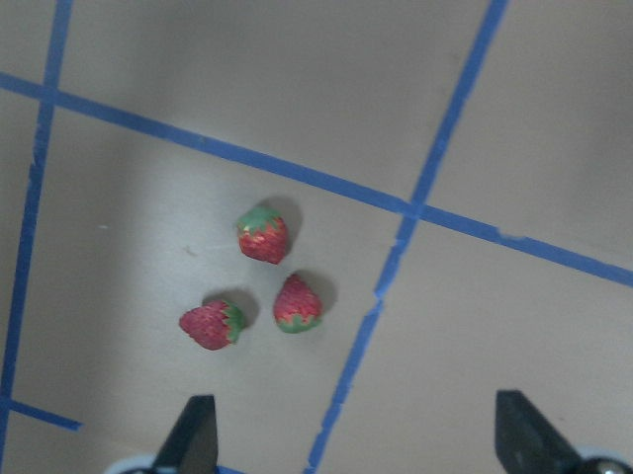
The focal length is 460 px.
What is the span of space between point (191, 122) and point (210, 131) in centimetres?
1.3

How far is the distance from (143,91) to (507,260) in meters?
0.246

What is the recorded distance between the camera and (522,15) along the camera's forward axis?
0.250m

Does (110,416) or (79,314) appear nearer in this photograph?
(79,314)

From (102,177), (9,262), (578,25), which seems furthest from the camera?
(9,262)

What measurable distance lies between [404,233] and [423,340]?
0.075 m

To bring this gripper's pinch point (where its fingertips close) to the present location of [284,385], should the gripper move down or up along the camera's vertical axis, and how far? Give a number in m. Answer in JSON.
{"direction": "down", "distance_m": 0.046}

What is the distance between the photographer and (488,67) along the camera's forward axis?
25.8cm

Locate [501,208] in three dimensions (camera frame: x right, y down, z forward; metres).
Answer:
(0.112, -0.018, 0.279)

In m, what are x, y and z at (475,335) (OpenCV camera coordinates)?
(0.104, 0.064, 0.302)

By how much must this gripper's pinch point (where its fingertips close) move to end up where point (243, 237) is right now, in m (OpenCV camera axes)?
(-0.056, -0.058, 0.109)

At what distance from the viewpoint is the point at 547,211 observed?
277 millimetres

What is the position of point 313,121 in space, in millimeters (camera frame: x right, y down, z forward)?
(-3, -70, 274)

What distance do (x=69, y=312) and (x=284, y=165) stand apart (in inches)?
7.28

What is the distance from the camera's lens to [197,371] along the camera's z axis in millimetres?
325

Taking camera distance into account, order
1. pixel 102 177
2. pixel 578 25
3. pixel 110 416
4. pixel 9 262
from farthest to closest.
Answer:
pixel 110 416
pixel 9 262
pixel 102 177
pixel 578 25

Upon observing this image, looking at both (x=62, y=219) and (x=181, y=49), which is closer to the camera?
(x=181, y=49)

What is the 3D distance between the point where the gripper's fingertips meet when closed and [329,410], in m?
0.177

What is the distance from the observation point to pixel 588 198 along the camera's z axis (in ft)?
0.897

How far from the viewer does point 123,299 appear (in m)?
0.314

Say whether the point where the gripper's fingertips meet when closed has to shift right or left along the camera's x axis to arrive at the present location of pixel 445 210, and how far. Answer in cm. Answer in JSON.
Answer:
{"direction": "right", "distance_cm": 6.6}

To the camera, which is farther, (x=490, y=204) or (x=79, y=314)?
(x=79, y=314)

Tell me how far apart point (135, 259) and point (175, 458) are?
21.8 cm

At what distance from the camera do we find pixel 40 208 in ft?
0.988

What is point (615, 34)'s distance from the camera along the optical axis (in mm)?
249

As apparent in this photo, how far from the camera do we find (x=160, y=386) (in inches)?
13.02

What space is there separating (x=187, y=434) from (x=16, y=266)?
261 millimetres
